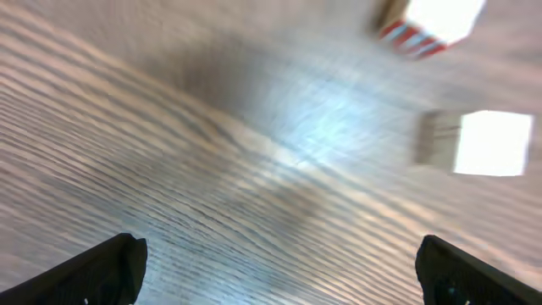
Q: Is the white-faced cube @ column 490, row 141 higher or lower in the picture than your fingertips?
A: The white-faced cube @ column 490, row 141 is higher in the picture.
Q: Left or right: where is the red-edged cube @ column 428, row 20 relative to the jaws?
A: Pretty sure it's right.
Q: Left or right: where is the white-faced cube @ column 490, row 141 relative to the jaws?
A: Pretty sure it's right.
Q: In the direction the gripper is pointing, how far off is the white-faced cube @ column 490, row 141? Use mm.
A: I'd say 56mm.
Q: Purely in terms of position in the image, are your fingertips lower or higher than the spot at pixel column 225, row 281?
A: The fingertips are higher in the image.
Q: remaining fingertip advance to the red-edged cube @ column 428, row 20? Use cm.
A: The red-edged cube @ column 428, row 20 is 7.3cm ahead.
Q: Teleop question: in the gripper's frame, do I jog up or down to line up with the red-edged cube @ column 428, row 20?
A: It's up.
